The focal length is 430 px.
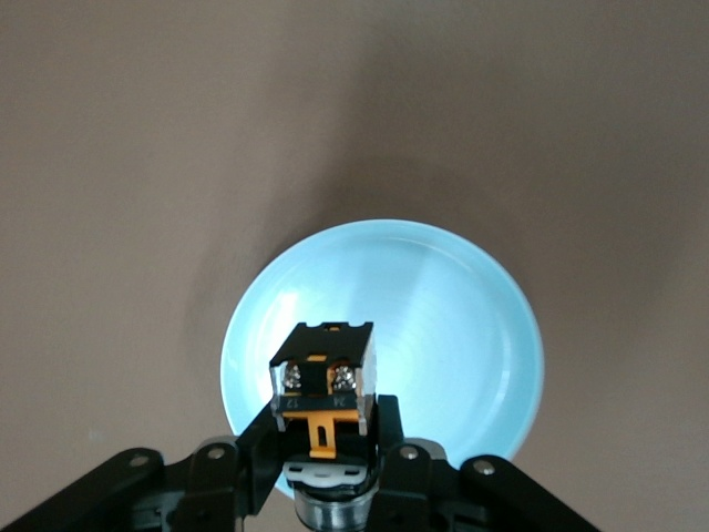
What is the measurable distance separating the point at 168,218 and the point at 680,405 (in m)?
0.34

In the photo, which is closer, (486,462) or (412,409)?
(486,462)

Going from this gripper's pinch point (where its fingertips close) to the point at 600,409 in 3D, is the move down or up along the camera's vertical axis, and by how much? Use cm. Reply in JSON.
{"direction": "down", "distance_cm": 2.7}

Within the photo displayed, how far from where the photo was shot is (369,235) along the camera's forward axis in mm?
237

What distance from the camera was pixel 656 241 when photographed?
255 millimetres

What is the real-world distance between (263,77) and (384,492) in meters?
0.21

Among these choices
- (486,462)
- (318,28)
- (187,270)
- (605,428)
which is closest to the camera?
(486,462)

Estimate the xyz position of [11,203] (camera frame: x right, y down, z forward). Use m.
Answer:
(-0.195, -0.038, 0.240)

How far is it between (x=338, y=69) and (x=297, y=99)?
27 mm

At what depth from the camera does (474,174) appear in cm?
24.5

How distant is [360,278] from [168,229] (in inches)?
4.46

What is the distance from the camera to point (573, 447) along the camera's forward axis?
27.8 centimetres

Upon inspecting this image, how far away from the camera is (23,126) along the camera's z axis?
0.23 meters

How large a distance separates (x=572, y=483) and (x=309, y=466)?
0.24 meters

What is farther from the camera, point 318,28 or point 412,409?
point 412,409

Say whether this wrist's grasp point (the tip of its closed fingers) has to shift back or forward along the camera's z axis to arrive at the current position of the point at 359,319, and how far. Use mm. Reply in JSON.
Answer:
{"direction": "forward", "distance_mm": 87}

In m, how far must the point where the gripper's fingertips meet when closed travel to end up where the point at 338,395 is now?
0.05

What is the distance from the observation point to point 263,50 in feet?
0.75

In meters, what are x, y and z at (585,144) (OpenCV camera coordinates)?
(0.130, -0.072, 0.244)

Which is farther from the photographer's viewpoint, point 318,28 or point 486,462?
point 318,28

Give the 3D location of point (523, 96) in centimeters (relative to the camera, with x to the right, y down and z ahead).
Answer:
(9.2, -9.7, 23.8)

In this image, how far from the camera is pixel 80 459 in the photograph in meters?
0.27

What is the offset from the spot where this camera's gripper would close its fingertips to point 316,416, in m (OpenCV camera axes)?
(-0.001, -0.021, -0.043)

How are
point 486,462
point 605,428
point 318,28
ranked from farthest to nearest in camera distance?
point 605,428
point 318,28
point 486,462

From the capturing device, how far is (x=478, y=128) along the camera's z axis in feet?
0.79

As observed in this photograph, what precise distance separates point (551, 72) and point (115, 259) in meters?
0.27

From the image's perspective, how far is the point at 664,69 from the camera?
0.24m
